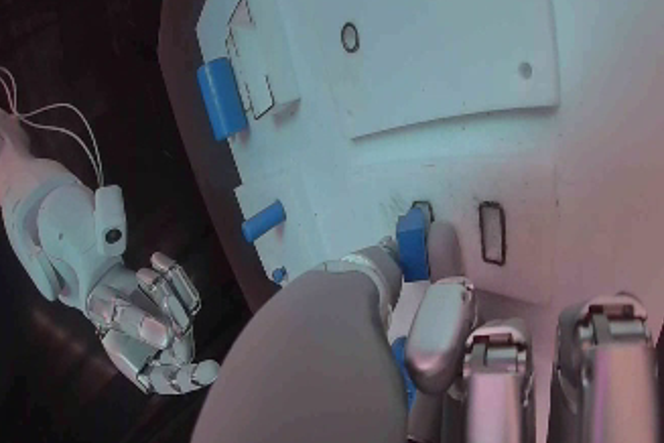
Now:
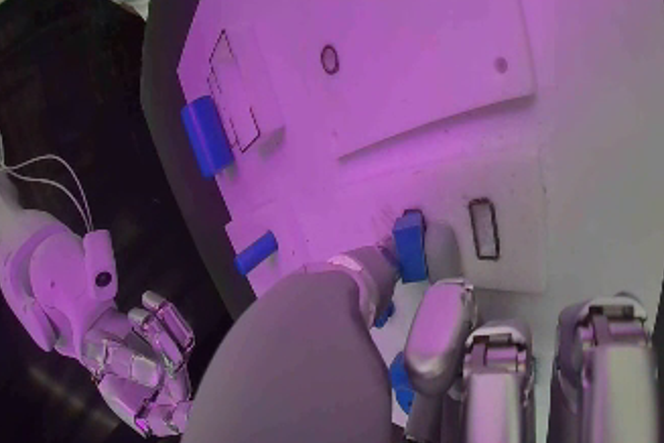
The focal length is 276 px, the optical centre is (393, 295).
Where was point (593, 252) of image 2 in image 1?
[600, 274]
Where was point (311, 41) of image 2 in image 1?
[333, 16]
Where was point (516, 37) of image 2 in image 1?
[544, 44]
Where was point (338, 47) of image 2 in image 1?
[359, 26]
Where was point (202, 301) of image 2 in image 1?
[207, 259]
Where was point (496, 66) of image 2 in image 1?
[520, 70]
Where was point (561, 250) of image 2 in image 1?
[568, 266]
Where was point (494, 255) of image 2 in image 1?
[499, 259]
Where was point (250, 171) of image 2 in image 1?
[263, 139]
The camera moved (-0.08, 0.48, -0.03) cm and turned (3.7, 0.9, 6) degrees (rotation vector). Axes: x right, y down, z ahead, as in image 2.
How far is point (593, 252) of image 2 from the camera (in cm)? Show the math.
Match in image 1: (600, 274)
Lens distortion: too large to triangulate
Depth by eye ≈ 10.0 cm
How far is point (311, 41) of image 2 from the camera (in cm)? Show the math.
Match in image 1: (333, 16)
Lens distortion: too large to triangulate
Depth by eye ≈ 11.9 cm
